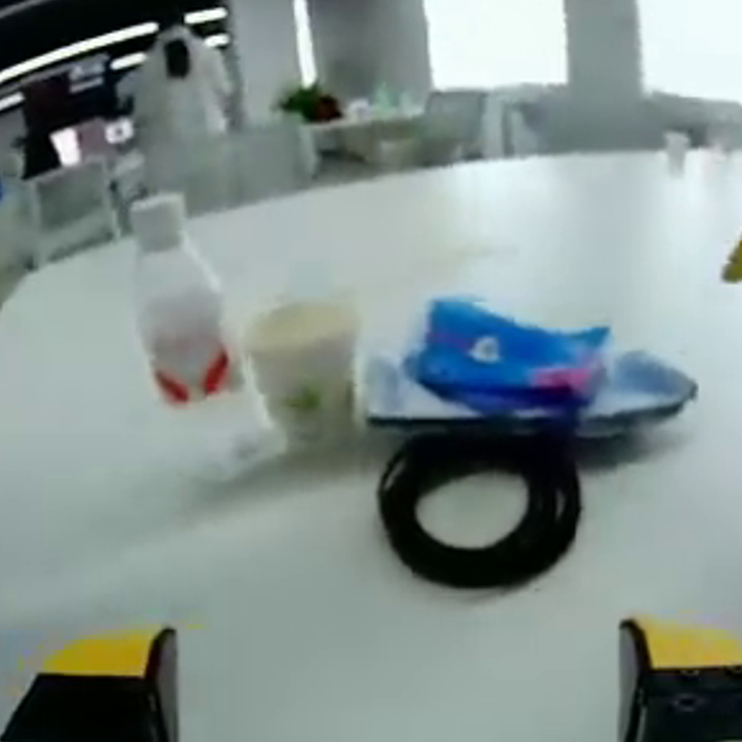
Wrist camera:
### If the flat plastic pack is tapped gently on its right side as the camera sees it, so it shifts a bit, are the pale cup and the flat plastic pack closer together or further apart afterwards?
closer together

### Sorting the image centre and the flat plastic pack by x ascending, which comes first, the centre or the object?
the centre

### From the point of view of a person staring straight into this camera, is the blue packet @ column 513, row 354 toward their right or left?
left

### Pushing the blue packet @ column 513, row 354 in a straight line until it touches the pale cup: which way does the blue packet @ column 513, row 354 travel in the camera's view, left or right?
left

